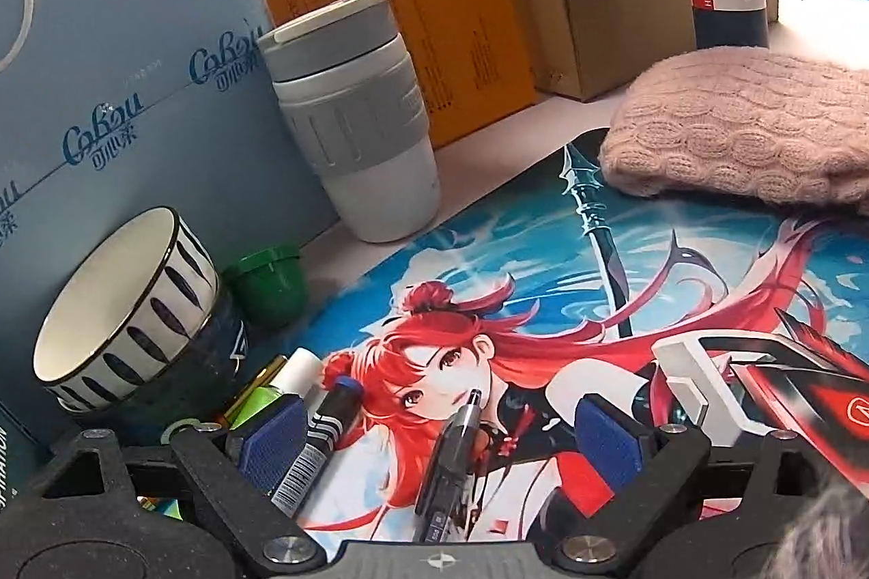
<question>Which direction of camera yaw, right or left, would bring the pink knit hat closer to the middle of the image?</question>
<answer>right</answer>
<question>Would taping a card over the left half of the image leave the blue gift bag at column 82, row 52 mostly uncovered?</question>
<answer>no</answer>
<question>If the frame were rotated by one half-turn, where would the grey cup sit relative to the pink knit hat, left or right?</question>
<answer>right</answer>
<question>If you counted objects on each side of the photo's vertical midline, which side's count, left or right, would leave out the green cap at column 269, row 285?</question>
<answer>right</answer>
